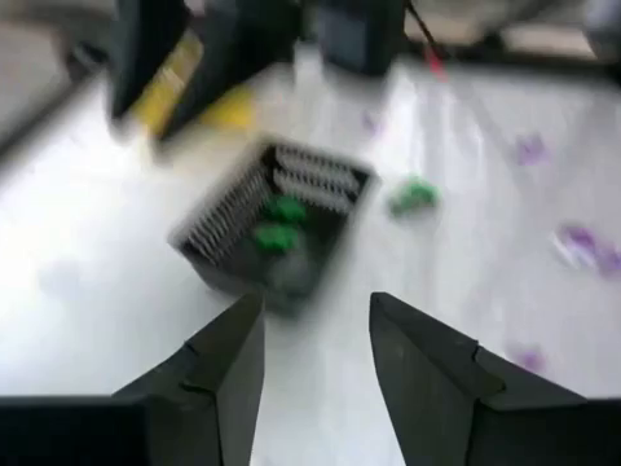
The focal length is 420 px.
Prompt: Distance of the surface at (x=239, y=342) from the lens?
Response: 7.4 centimeters

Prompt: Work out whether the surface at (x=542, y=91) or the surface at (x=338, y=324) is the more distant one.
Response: the surface at (x=542, y=91)

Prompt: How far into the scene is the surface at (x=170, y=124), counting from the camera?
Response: 18.9 centimeters

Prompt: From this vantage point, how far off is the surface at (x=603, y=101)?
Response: 59.3 centimeters

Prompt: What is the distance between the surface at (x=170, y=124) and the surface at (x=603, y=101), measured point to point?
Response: 62.5 centimeters

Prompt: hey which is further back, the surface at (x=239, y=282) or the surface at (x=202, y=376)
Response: the surface at (x=239, y=282)

